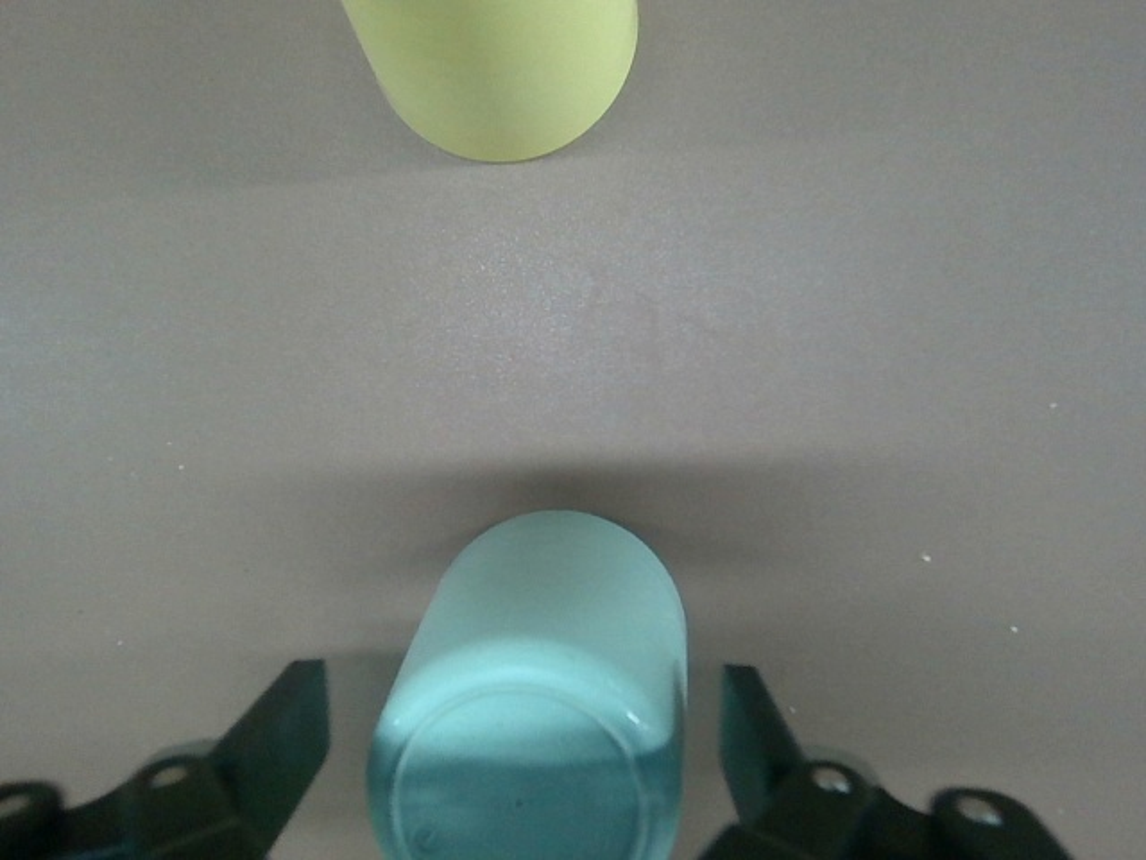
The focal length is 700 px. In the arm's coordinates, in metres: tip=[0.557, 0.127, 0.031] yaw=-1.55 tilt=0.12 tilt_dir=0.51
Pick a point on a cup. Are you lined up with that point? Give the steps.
Cup: at (538, 662)
Where the gripper would land: (531, 685)
Gap right in the picture ≈ 0.006 m
Gap up in the picture ≈ 0.023 m
Picture right, in the arm's axes = (cos(yaw), sin(yaw)) = (cos(-1.55), sin(-1.55)) = (0.021, -1.000)
Picture up, in the arm's axes = (-sin(yaw), cos(yaw)) = (1.000, 0.021)
Move = gap right × picture right + gap up × picture up = 0.006 × (0.021, -1.000) + 0.023 × (1.000, 0.021) = (0.023, -0.006) m
Goal = tip + move = (0.557, 0.127) + (0.023, -0.006) = (0.580, 0.121) m
Distance to move = √(0.023² + (-0.006)²) = 0.024 m
Lined up (within 0.02 m)? 0.024 ≥ 0.02, so no
